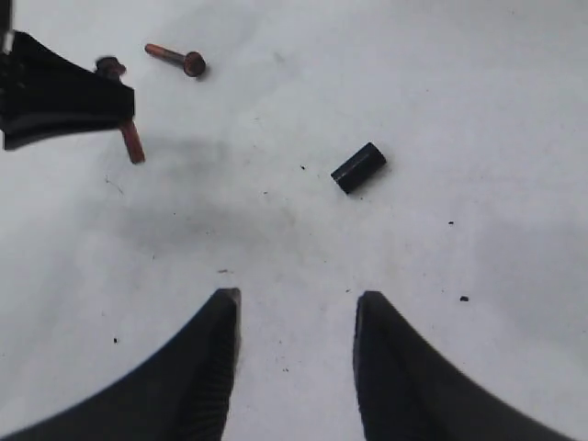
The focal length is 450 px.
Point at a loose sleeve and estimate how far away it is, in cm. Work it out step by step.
Position in the image: (358, 166)
Edges: (339, 185), (380, 151)
Size in pixels = √((380 - 339)² + (185 - 151)²) = 53 px
Physical size ≈ 3.3 cm
Distance = focal length × physical size / size in pixels = 450 × 3.3 / 53 = 28.0 cm
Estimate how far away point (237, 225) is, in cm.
31.6
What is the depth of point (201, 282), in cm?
31.3
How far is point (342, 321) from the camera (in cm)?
26.8
